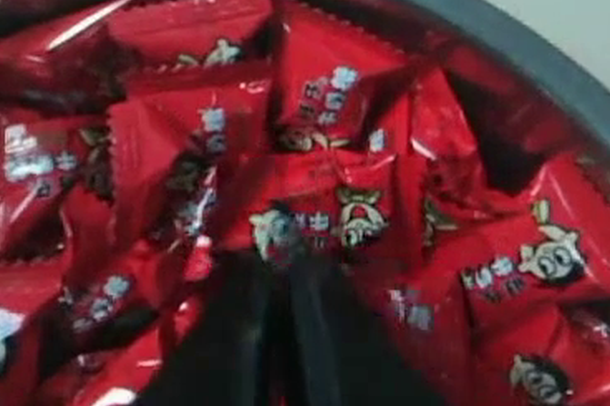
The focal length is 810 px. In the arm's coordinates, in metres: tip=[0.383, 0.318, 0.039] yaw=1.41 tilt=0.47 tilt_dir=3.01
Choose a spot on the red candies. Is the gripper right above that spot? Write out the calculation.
Red candies: at (191, 133)
Where the gripper would land: (280, 273)
Offset right in the image: about -0.018 m
Offset up in the image: about 0.029 m
Image right, in the arm's axes = (cos(yaw), sin(yaw)) = (cos(1.41), sin(1.41)) = (0.160, 0.987)
Image up, in the arm's axes = (-sin(yaw), cos(yaw)) = (-0.987, 0.160)
Move = offset right * image right + offset up * image up = -0.018 * (0.160, 0.987) + 0.029 * (-0.987, 0.160) = (-0.032, -0.013) m
Goal = tip + move = (0.383, 0.318) + (-0.032, -0.013) = (0.351, 0.305) m
Length of the move = sqrt((-0.032)^2 + (-0.013)^2) = 0.035 m
Lined up (within 0.02 m)? 0.035 >= 0.02, so no
